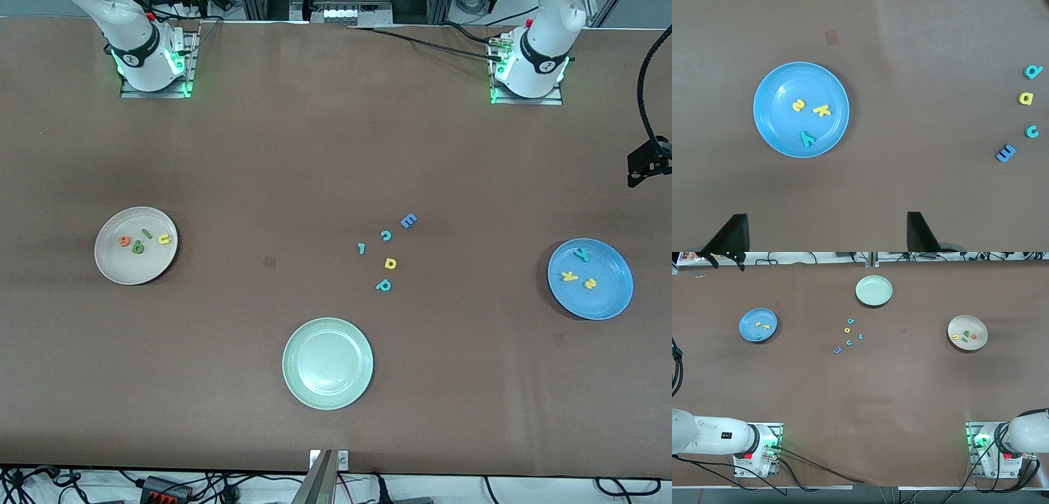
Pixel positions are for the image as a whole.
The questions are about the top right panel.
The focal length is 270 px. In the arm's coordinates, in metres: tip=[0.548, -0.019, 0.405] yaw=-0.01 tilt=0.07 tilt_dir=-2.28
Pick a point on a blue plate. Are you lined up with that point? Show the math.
Blue plate: at (771, 134)
Going straight down, the gripper lands at: (850, 117)
Offset right in the image ≈ -0.168 m
Offset up in the image ≈ -0.031 m
Image right, in the arm's axes = (cos(yaw), sin(yaw)) = (cos(-0.01), sin(-0.01)) = (1.000, -0.010)
Image up, in the arm's axes = (-sin(yaw), cos(yaw)) = (0.010, 1.000)
Move = offset right × image right + offset up × image up = -0.168 × (1.000, -0.010) + (-0.031) × (0.010, 1.000) = (-0.168, -0.029) m
New position = tip + move = (0.548, -0.019) + (-0.168, -0.029) = (0.380, -0.048) m
Length of the move = √((-0.168)² + (-0.029)²) = 0.170 m
Lined up (within 0.02 m)? 0.170 ≥ 0.02, so no
